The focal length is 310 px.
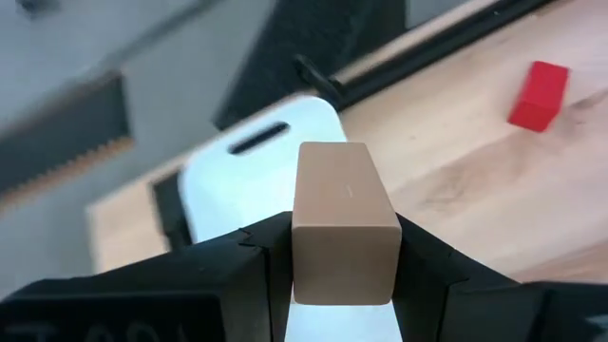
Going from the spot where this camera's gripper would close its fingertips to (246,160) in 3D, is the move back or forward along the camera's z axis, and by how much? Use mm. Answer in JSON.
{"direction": "forward", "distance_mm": 165}

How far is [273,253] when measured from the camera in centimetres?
7.2

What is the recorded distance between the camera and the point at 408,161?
286mm

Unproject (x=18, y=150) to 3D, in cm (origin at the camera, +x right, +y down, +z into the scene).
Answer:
(-165.1, -13.7, 174.3)

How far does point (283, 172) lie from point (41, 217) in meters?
1.846

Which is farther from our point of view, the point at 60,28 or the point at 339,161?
the point at 60,28

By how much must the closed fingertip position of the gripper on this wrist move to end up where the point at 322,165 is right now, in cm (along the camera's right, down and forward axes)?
(-0.4, -2.2, 0.3)

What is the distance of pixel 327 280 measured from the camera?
0.284 ft

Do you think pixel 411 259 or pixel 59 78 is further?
pixel 59 78

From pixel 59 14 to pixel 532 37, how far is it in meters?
2.640

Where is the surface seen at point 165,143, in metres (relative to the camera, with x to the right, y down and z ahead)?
(-0.671, -0.145, 1.457)

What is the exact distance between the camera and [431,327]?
6.8cm

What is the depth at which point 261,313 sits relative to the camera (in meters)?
0.062

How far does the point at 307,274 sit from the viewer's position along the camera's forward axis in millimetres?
86

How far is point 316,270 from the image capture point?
8.5 cm

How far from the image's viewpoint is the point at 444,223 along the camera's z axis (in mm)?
264

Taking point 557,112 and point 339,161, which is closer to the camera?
point 339,161

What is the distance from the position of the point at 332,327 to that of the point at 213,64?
1.492 metres

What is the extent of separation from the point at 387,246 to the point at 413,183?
212 mm

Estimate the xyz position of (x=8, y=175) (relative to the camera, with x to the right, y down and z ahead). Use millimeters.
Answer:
(-1682, 4, 1716)

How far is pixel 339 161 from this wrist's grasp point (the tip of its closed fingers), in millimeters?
25

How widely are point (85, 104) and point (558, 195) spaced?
207.9cm

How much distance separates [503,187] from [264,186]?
0.217 metres

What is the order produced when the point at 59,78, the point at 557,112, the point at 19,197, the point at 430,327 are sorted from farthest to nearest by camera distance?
the point at 59,78 → the point at 19,197 → the point at 557,112 → the point at 430,327

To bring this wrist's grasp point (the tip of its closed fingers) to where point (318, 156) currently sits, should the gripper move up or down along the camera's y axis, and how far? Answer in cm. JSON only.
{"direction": "up", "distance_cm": 2.6}

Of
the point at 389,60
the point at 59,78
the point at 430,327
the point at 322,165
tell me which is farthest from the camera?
the point at 59,78

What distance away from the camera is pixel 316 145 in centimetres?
13.0
